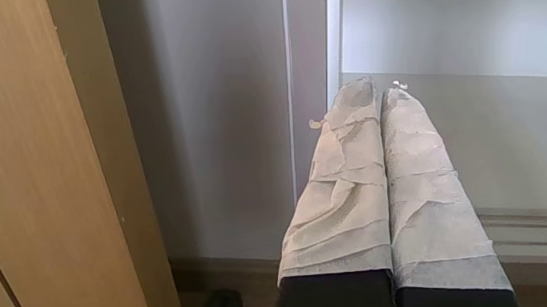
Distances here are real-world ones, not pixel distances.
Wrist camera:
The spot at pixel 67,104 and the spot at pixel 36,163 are 73 millimeters apart.
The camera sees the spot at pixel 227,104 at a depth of 691 millimeters.
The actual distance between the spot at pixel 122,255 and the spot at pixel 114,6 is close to 332 millimeters.
